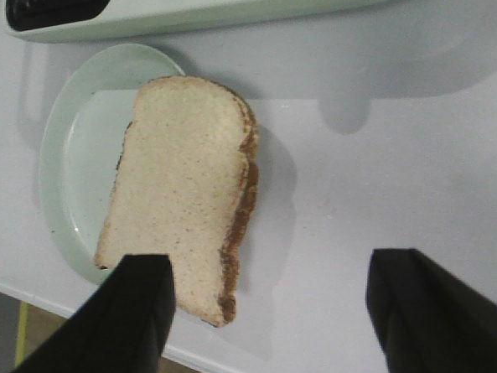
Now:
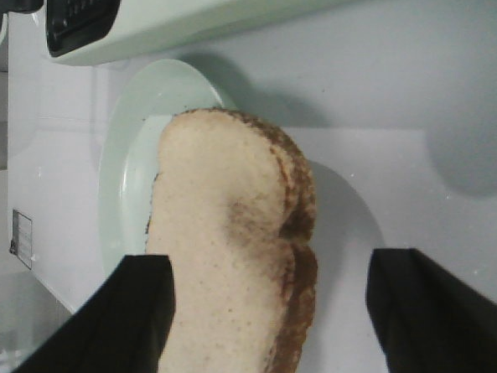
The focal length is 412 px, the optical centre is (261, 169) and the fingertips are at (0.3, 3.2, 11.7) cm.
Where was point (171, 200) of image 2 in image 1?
[145, 140]
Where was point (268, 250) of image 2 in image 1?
[231, 160]
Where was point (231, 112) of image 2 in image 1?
[202, 77]
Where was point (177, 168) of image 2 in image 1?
[152, 117]
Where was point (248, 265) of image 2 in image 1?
[215, 172]
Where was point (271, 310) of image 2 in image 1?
[232, 196]
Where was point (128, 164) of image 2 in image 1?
[73, 132]
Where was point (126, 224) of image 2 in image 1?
[69, 181]
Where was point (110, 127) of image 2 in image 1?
[60, 98]
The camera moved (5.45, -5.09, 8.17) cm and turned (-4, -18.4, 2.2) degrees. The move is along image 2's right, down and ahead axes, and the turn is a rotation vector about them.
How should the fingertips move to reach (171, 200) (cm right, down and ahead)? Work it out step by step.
In image 1: (145, 140)
Lens distortion: small
Without the rotation = (145, 140) rotated by (4, 18.4, -2.2) degrees = (278, 114)
Parallax in x = 278 - 171 = 107 px
Pixels from centre = 278 - 261 = 17 px
Depth = (focal length * move right - pixels from centre * move ahead) / parallax = (412 * 5.45 - 17 * 8.17) / 107 = (2245.4 - 138.89) / 107 = 2106.51 / 107 = 19.7 cm
Right of the camera = (x - centre x) * depth / focal length = (171 - 261) * 19.7 / 412 = -4.3 cm
Down from the camera = (y - centre y) * depth / focal length = (200 - 169) * 19.7 / 412 = 1.5 cm
Offset = (right, down, depth) - fingertips = (-4.3, 1.5, 19.7) - (0.3, 3.2, 11.7) = (-4.6, -1.7, 8.0) cm
Between the fingers? no
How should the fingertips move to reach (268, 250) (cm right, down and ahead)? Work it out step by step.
In image 1: (231, 160)
Lens distortion: small
Without the rotation = (231, 160) rotated by (4, 18.4, -2.2) degrees = (365, 129)
Parallax in y = 129 - 250 = -121 px
Pixels from centre = 129 - 169 = -40 px
Depth = (focal length * move down - pixels from centre * move ahead) / parallax = (412 * (-5.09) - (-40) * 8.17) / (-121) = (-2097.08 - (-326.8)) / (-121) = -1770.28 / (-121) = 14.6 cm
Right of the camera = (x - centre x) * depth / focal length = (268 - 261) * 14.6 / 412 = 0.2 cm
Down from the camera = (y - centre y) * depth / focal length = (250 - 169) * 14.6 / 412 = 2.9 cm
Offset = (right, down, depth) - fingertips = (0.2, 2.9, 14.6) - (0.3, 3.2, 11.7) = (-0.1, -0.3, 2.9) cm
Between the fingers? no
